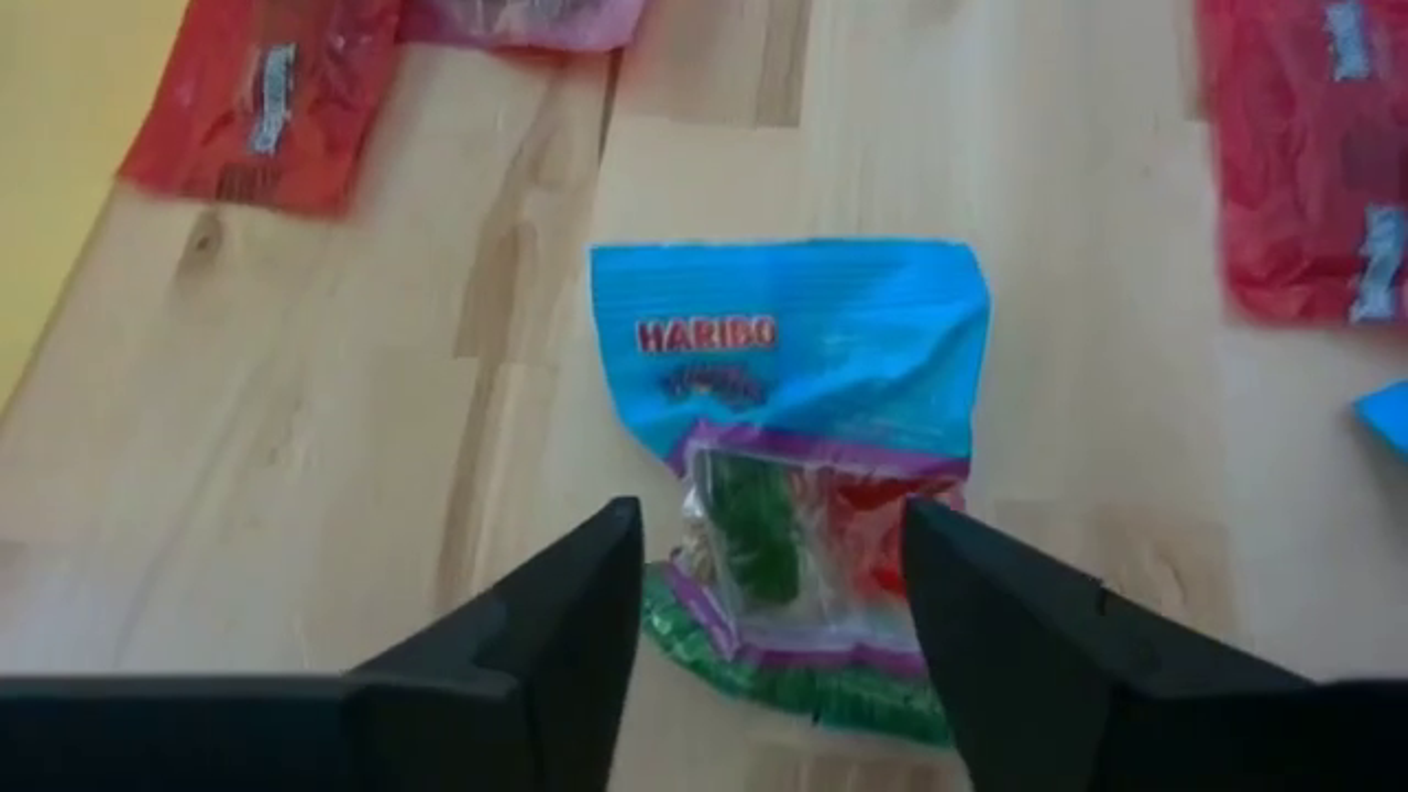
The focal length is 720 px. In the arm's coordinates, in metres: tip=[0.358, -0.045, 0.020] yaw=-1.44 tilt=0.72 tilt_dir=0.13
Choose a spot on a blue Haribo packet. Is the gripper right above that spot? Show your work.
Blue Haribo packet: at (793, 375)
Going straight down, the gripper lands at: (776, 527)
Error right in the image ≈ 0.003 m
Error up in the image ≈ 0.023 m
Image right, in the arm's axes = (cos(yaw), sin(yaw)) = (cos(-1.44), sin(-1.44)) = (0.130, -0.991)
Image up, in the arm's axes = (-sin(yaw), cos(yaw)) = (0.991, 0.130)
Move = error right * image right + error up * image up = 0.003 * (0.130, -0.991) + 0.023 * (0.991, 0.130) = (0.023, 0.000) m
Goal = tip + move = (0.358, -0.045) + (0.023, 0.000) = (0.381, -0.045) m
Distance to move = sqrt(0.023^2 + 0.000^2) = 0.023 m
Lined up (within 0.02 m)? 0.023 >= 0.02, so no
